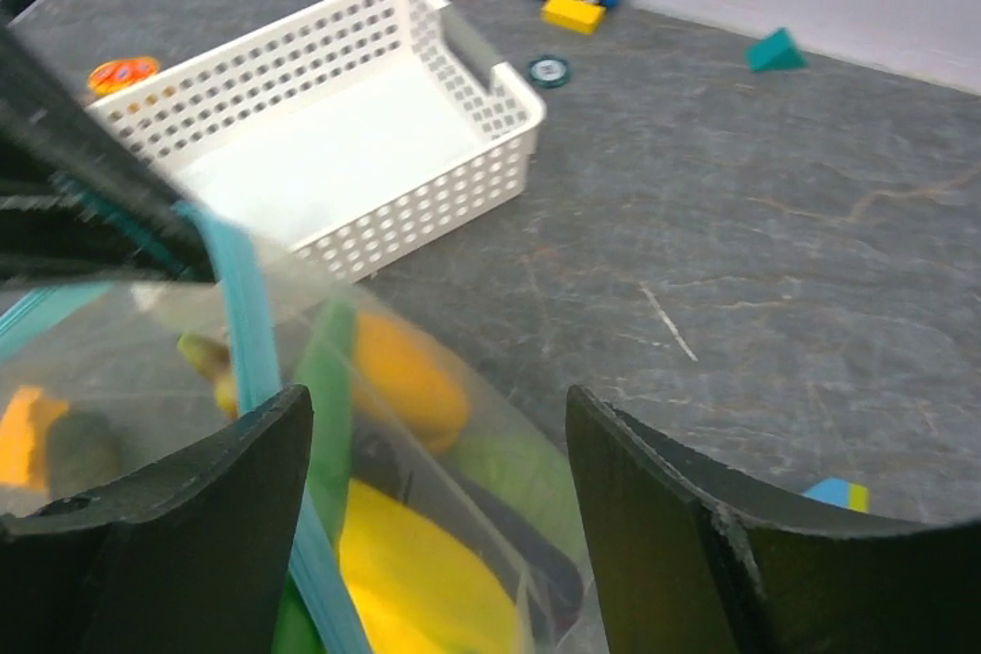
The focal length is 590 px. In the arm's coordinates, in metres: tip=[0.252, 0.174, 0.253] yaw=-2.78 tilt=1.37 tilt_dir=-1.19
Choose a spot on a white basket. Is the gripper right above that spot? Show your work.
White basket: pixel (344, 128)
Where the gripper would land: (470, 535)
Offset right in the picture ~ -0.104 m
Offset up in the picture ~ 0.340 m
Picture right, in the arm's axes = (cos(yaw), sin(yaw)) = (cos(-2.78), sin(-2.78)) = (-0.935, -0.354)
Picture up, in the arm's axes = (-sin(yaw), cos(yaw)) = (0.354, -0.935)
Move = offset right * picture right + offset up * picture up = -0.104 * (-0.935, -0.354) + 0.340 * (0.354, -0.935) = (0.218, -0.281) m
Goal = tip + move = (0.252, 0.174) + (0.218, -0.281) = (0.470, -0.107) m
Length of the move = sqrt(0.218**2 + (-0.281)**2) = 0.356 m
Lined up (within 0.02 m)? 0.356 >= 0.02, so no
